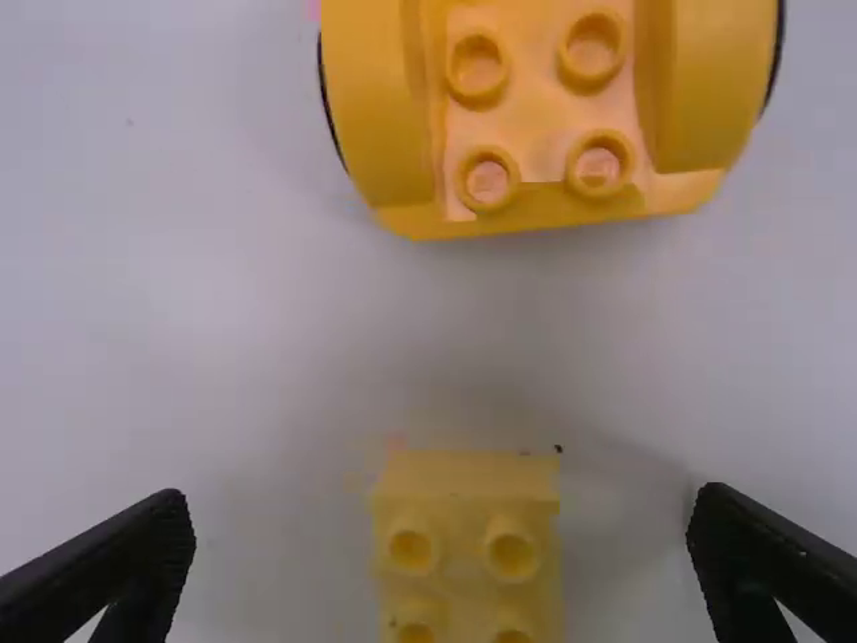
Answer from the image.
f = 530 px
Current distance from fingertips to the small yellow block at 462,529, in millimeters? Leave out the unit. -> 10
